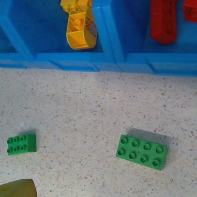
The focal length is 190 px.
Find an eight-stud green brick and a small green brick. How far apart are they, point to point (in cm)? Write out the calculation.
Eight-stud green brick: pixel (141, 152), depth ~ 24.5 cm
Small green brick: pixel (21, 144), depth ~ 32.4 cm
Offset in the image plane ~ 19.8 cm
Depth offset = 32.4 - 24.5 = 7.9 cm
Distance = sqrt(offset in the image plane**2 + depth offset**2) = sqrt(19.8**2 + 7.9**2) = 21.3 cm
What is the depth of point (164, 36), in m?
0.25
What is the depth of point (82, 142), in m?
0.30
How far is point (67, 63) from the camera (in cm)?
27.9
